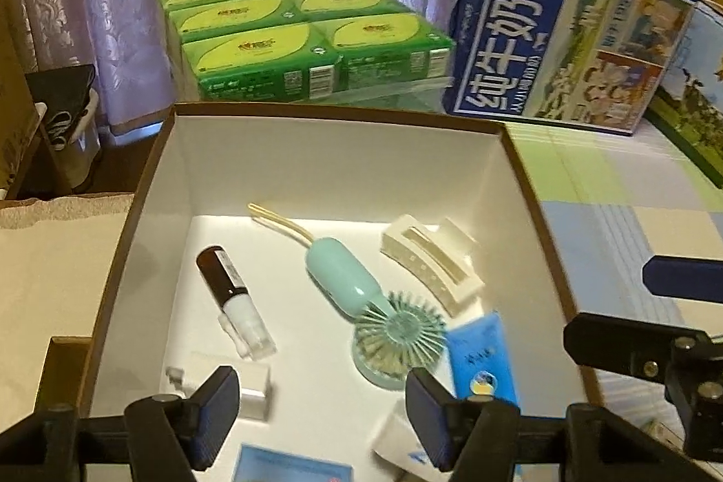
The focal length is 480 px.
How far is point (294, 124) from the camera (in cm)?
33.1
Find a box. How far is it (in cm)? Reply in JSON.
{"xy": [562, 28], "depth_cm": 42.3}
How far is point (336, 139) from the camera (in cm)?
34.2
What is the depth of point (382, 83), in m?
0.44
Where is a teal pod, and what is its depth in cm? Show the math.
Location: (343, 278)
Endpoints: (329, 298), (364, 266)
Apparent span = sqrt((364 - 329)^2 + (298 - 266)^2) = 47 px
True span: about 3.4 cm
Distance = focal length * true span / apparent span = 480 * 3.4 / 47 = 34.7 cm
